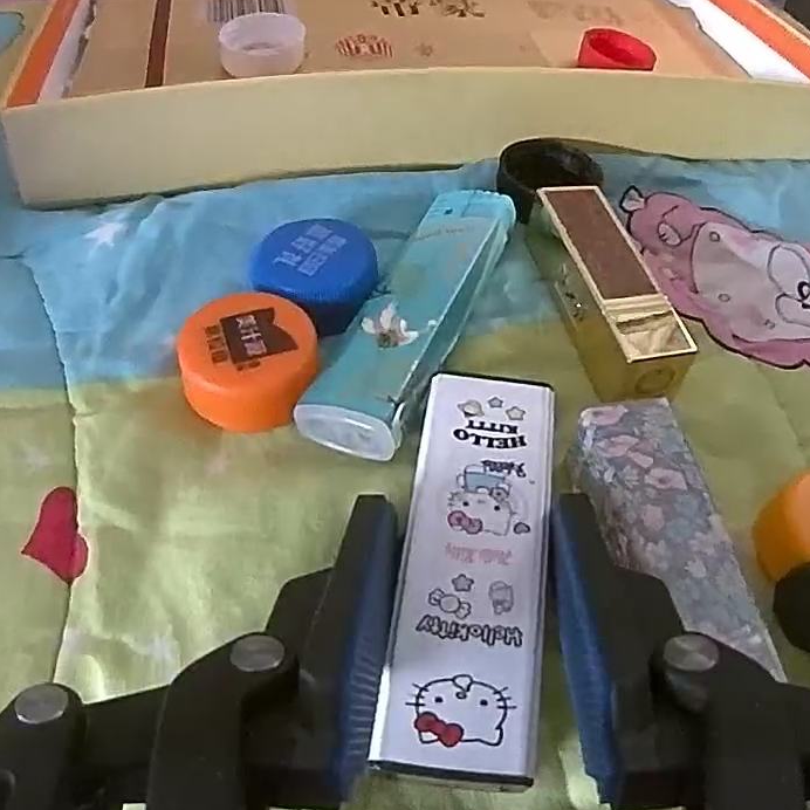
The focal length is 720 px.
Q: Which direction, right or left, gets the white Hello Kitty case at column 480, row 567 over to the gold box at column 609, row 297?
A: right
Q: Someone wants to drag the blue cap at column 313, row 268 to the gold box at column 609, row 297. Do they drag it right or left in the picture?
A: right
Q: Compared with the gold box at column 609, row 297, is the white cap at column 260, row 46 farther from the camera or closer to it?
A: farther
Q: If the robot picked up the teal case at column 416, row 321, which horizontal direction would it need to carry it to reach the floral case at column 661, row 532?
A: right
